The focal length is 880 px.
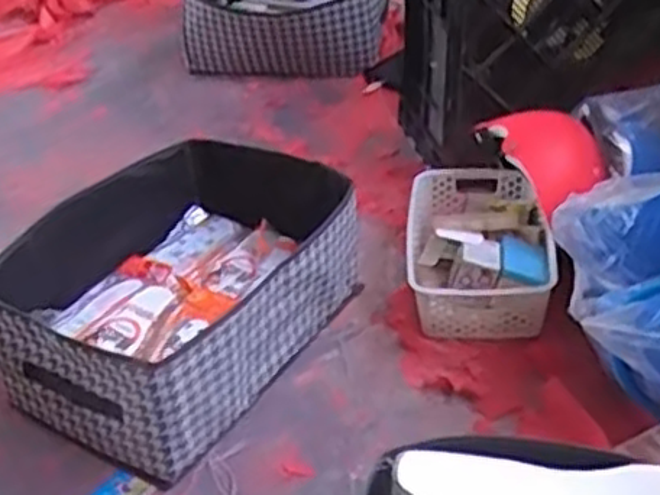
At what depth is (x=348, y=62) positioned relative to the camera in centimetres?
185.5

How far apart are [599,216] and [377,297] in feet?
1.333

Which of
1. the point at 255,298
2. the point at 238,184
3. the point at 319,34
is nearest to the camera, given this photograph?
the point at 255,298

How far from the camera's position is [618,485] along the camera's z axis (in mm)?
736

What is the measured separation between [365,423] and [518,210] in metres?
0.420

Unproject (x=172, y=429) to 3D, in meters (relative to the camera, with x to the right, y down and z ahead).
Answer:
(-0.171, 0.197, 0.958)

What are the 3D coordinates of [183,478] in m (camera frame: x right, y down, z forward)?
(-0.168, 0.264, 1.009)

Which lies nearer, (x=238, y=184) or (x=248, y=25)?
(x=238, y=184)

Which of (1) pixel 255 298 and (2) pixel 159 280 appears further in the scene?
(2) pixel 159 280

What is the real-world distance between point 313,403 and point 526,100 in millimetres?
631

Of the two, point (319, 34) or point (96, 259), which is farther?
point (319, 34)

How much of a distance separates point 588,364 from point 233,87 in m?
1.045

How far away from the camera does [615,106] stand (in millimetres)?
1271

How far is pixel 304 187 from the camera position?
1.253 metres

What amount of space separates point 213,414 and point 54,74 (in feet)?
3.867

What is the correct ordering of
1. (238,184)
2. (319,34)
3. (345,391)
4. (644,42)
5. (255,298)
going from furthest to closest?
(319,34)
(644,42)
(238,184)
(345,391)
(255,298)

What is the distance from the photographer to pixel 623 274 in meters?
0.969

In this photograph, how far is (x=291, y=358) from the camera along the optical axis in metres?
1.141

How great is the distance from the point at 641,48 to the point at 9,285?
3.493ft

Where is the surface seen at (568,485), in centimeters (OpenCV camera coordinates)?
(20.4, 20.4, 75.2)

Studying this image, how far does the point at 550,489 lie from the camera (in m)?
0.752

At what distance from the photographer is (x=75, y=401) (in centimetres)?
102.2

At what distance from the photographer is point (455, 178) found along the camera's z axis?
136.6 centimetres
